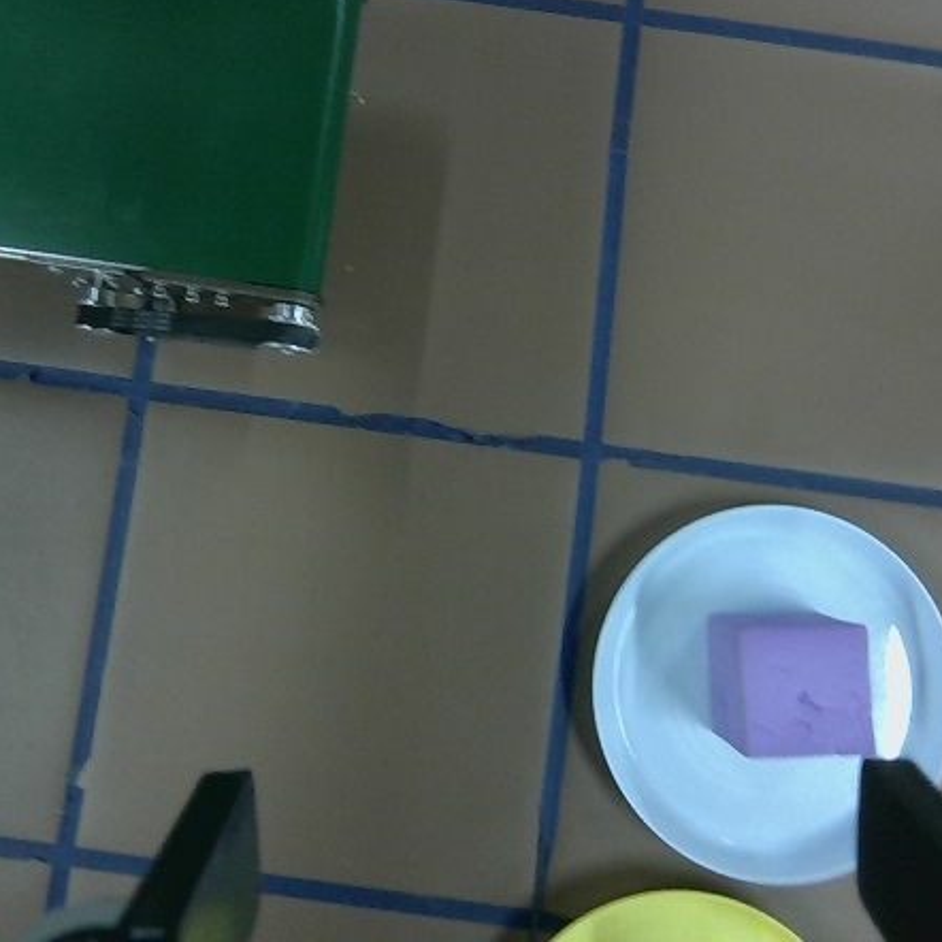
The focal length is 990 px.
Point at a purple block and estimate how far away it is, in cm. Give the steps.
Position in the image: (791, 693)
Edge pixels: (710, 686), (870, 686)
Span in pixels = 870 - 710 = 160 px
Real span: about 7.7 cm
Distance = focal length * real span / span in pixels = 990 * 7.7 / 160 = 47.6 cm
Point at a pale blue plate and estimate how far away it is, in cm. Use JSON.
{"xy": [666, 774], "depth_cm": 51.0}
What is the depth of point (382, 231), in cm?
53.4
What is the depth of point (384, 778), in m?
0.512
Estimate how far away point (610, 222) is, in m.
0.537
